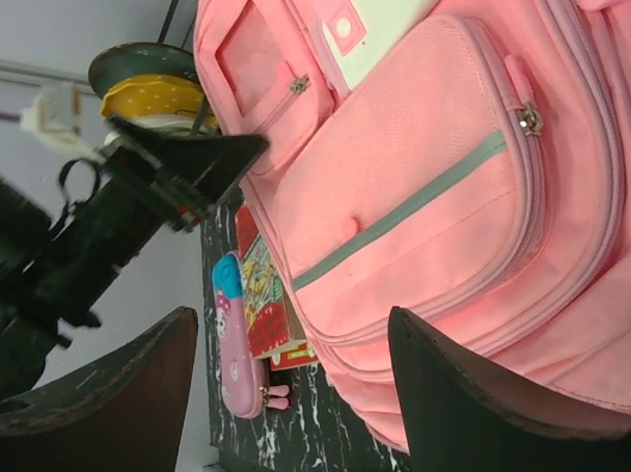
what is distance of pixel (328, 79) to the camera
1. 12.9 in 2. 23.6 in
1
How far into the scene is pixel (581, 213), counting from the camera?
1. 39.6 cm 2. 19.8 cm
2
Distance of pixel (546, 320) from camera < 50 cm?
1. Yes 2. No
1
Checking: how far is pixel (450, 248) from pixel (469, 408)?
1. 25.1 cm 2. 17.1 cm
2
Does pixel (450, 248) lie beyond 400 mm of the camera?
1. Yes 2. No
2
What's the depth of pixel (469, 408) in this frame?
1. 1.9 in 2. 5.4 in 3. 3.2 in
3
